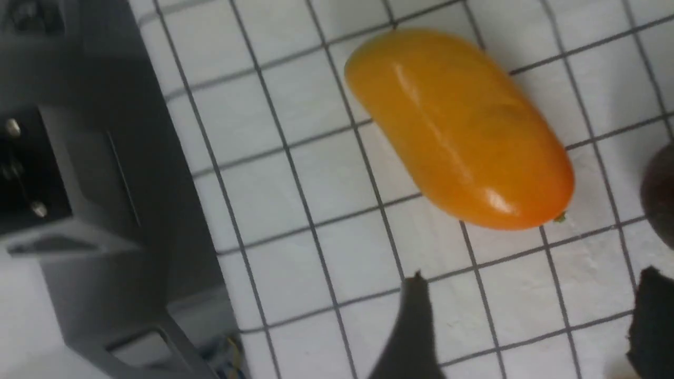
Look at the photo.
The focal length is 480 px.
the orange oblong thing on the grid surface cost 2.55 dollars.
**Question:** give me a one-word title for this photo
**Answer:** fruit

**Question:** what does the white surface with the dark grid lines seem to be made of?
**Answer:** it looks like small ceramic tiles with dark grout between them.

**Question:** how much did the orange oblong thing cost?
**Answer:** it cost 2.55 dollars.

**Question:** What depth does the camera see the orange mango at (x=458, y=129) at?
**Answer:** ~22.2 cm

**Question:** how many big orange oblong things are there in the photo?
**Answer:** there's just one.

